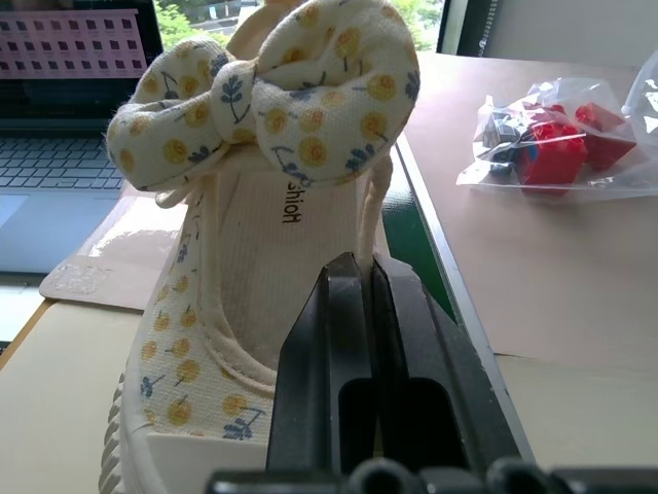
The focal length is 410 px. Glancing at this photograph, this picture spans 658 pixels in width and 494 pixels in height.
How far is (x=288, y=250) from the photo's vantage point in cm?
13.7

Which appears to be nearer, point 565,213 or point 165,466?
point 165,466

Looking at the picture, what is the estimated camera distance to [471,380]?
6.1cm

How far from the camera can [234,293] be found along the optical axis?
0.125m

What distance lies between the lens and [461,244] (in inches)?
9.07

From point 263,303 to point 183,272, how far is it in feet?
0.089

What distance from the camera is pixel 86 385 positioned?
16.4cm

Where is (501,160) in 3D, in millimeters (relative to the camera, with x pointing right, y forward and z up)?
(120, 283, 63)

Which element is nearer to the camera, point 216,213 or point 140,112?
point 140,112

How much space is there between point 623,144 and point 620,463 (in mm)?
198

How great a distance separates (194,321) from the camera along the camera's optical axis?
0.371 feet

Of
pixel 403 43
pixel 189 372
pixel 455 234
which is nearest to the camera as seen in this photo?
pixel 403 43

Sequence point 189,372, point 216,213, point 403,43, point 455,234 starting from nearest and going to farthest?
point 403,43, point 189,372, point 216,213, point 455,234

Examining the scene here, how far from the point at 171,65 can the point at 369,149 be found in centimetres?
7.1

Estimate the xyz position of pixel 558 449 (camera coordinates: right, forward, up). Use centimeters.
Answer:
(8.5, 14.8, -7.5)

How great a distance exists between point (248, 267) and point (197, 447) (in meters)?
0.057

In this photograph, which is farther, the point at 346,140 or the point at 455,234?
the point at 455,234

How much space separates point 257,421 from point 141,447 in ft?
0.090

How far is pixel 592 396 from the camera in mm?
162

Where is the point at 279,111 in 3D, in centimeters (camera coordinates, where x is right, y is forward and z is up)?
(-1.1, 8.7, 3.0)

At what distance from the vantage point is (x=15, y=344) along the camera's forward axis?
18.6 centimetres

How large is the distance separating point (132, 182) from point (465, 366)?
3.81 inches

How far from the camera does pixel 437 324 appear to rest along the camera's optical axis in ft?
0.223
